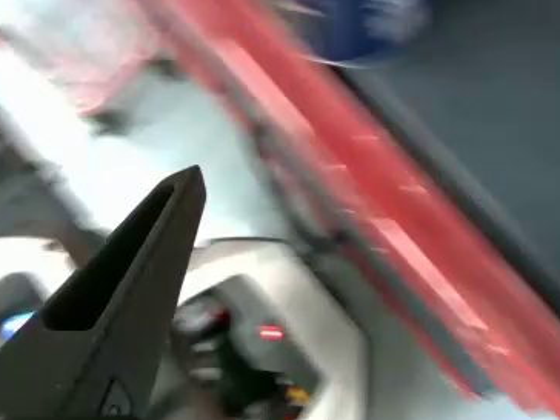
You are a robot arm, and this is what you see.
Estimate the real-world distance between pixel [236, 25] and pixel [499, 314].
Around 154 millimetres, point to point.

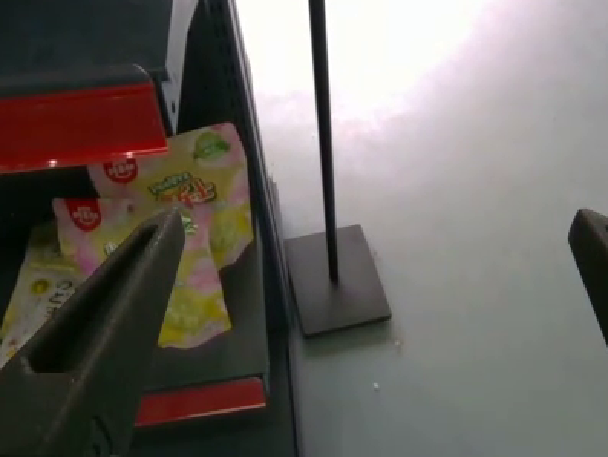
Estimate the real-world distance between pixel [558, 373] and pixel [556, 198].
Around 474 millimetres, point to point.

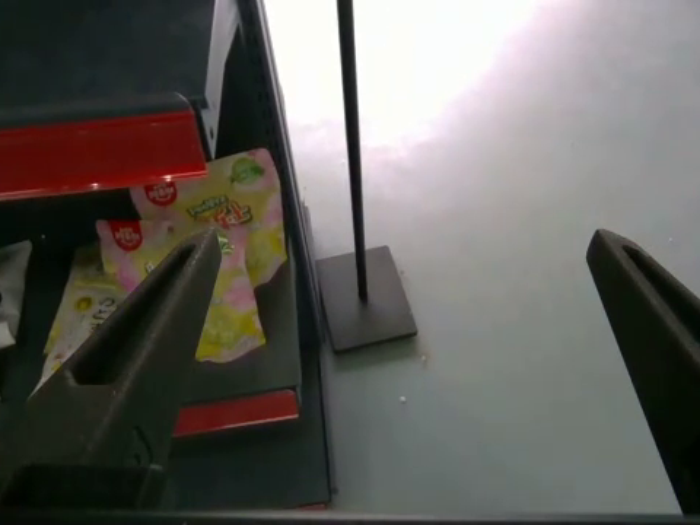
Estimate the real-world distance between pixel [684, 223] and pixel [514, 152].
Around 503 millimetres, point to point.

